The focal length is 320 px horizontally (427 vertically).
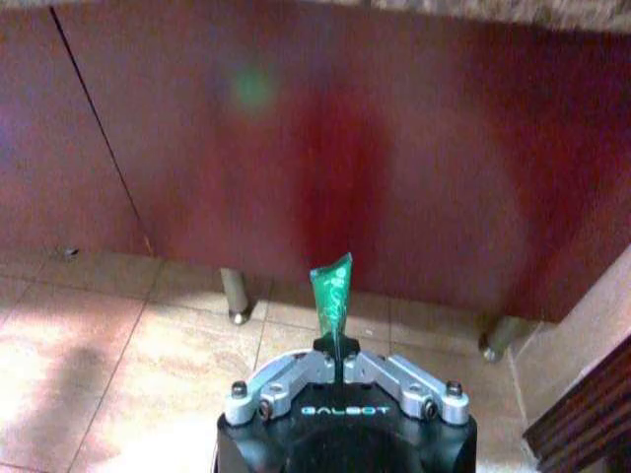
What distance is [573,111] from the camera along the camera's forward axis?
0.341 meters

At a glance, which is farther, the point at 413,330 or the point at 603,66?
the point at 413,330

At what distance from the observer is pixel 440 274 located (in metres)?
0.519

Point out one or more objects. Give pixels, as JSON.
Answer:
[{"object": "green tube", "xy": [332, 297]}]

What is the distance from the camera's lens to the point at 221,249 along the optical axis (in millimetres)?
562

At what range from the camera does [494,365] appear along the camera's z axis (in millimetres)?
722

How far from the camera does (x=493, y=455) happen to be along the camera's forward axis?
0.631 metres

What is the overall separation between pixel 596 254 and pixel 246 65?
51.0cm

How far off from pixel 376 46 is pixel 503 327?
1.796 feet

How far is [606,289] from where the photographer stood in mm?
464

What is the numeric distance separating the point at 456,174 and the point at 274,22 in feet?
0.845

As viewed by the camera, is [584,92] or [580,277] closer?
[584,92]

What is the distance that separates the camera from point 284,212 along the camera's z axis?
1.598 ft

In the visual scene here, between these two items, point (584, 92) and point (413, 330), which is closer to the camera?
point (584, 92)

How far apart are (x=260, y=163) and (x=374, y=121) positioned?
159mm

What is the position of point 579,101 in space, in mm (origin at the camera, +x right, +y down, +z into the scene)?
(275, -110, 334)

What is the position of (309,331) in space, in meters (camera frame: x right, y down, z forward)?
(-0.021, 0.161, 0.767)

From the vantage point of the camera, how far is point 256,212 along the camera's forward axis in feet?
1.625
